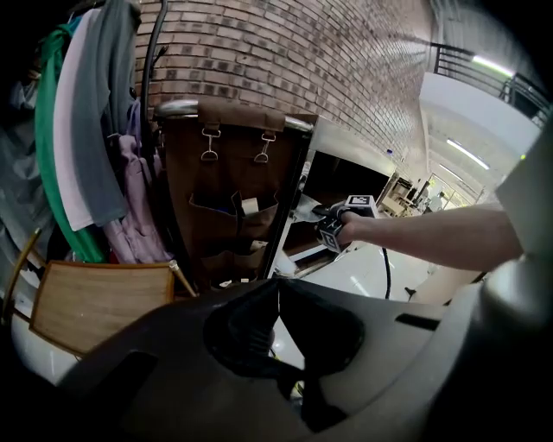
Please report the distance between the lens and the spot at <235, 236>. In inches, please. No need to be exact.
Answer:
13 in.
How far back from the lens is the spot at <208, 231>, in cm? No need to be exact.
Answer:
31 cm.
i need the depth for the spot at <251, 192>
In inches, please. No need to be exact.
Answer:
12 in.
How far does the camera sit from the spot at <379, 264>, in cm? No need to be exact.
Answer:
150 cm.
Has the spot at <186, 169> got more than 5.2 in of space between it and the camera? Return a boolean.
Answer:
True
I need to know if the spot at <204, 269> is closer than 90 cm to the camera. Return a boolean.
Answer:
True
